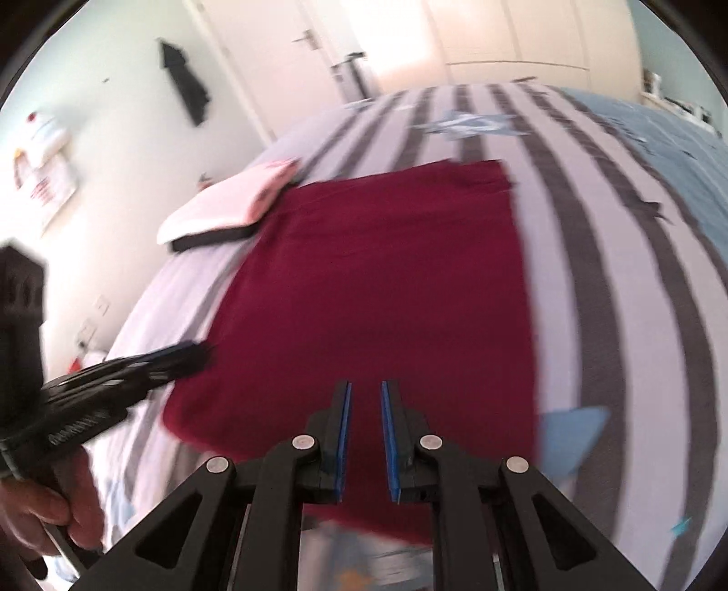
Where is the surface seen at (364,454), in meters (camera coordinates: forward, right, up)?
(0.144, 0.000, -0.081)

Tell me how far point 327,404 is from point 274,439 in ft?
0.14

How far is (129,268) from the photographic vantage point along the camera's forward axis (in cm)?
124.6

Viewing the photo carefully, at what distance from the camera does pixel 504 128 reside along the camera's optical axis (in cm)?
35.4

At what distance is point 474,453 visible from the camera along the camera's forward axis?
0.13m

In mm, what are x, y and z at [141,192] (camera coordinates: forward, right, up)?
(1237, -1417, 753)

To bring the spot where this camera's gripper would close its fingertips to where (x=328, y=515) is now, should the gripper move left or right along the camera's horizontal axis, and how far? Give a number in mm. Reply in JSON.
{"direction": "left", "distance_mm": 21}

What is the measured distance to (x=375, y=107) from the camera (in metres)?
0.67

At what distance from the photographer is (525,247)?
0.652 feet

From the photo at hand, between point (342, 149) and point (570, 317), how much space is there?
19.36 inches

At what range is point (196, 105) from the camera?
138.4 centimetres

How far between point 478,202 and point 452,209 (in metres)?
0.03

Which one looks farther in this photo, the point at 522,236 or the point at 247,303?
the point at 247,303

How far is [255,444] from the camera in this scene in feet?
0.54

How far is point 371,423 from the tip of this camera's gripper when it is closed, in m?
0.04

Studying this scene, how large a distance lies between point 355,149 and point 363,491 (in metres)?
0.52

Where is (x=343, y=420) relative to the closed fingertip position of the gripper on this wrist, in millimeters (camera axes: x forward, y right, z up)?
(-39, -8, 0)

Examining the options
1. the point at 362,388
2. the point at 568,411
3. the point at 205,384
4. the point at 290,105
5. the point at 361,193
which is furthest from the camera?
the point at 290,105

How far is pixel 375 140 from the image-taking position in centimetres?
45.7

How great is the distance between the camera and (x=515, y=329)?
0.524ft

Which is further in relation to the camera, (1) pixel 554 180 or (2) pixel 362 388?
(1) pixel 554 180

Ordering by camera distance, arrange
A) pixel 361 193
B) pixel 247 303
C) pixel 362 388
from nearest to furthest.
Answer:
pixel 362 388 < pixel 247 303 < pixel 361 193

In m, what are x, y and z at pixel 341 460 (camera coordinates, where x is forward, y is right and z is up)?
(0.072, -0.007, -0.043)

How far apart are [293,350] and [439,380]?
4.21 inches

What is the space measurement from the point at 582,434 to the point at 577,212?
8.14 inches

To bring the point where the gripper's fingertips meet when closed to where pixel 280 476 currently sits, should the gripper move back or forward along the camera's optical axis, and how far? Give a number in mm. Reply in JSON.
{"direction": "back", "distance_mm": 69}

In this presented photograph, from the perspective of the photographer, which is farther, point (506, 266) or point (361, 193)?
point (361, 193)
